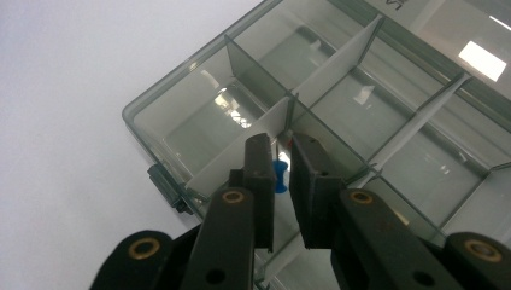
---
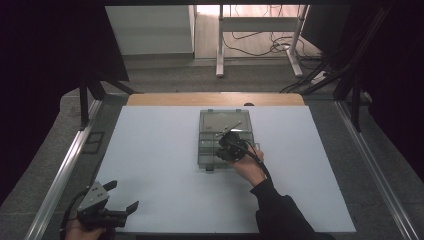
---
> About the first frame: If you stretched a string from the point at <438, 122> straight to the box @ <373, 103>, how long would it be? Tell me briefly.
roughly 3.8 centimeters
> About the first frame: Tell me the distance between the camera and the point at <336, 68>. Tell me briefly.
Roughly 13.8 centimeters from the viewpoint.
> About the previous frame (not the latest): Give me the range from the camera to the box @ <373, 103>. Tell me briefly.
Estimated at 15.8 centimeters.
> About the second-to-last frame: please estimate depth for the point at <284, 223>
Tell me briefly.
It's about 14.0 centimeters away.
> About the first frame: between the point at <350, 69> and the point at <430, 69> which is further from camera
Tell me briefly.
The point at <350, 69> is further away.
